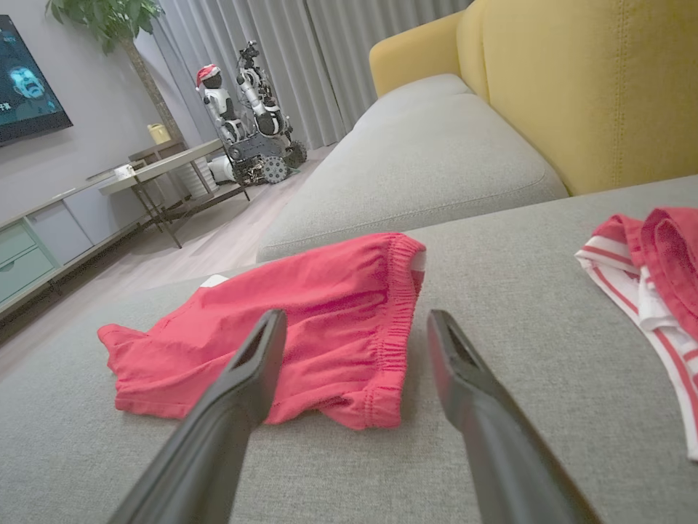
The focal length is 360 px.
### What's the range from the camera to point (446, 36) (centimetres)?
around 234.0 centimetres

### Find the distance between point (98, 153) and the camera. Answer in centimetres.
around 266.0 centimetres

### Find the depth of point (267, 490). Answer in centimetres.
around 18.3 centimetres

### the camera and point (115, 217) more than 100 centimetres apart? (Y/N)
Y

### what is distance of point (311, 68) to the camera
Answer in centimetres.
around 339.5 centimetres

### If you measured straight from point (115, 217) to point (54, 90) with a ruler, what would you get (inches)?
around 38.6 inches

